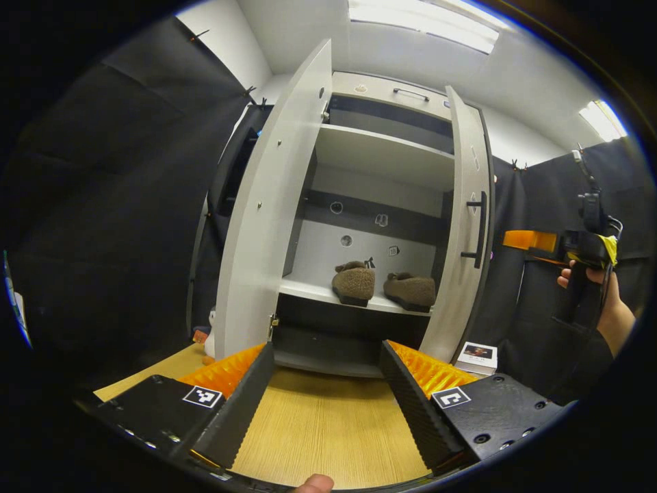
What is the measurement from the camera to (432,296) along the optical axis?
1.336 ft

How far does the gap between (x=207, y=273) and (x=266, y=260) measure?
0.859 metres

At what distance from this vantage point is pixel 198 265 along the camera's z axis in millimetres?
980

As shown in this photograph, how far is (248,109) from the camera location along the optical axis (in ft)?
3.657

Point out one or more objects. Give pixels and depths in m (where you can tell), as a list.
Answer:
- shoe cabinet (378, 147): 0.505 m
- wooden floor (324, 424)
- book (476, 356)

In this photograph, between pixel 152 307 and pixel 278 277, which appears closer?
pixel 278 277

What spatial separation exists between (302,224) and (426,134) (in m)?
0.537

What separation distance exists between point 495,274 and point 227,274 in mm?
1109

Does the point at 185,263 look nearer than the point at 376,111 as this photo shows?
No

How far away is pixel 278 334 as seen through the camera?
607 mm

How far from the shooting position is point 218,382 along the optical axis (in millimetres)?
80

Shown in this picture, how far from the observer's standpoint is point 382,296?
0.541 metres

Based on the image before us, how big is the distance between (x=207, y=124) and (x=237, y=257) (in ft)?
3.504

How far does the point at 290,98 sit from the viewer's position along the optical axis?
0.221m

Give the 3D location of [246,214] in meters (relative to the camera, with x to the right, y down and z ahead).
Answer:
(-0.084, -0.037, 0.211)

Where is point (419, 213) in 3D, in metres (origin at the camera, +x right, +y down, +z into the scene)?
(0.308, -0.129, 0.688)

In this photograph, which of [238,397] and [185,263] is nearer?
[238,397]

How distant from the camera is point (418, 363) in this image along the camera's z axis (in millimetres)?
106
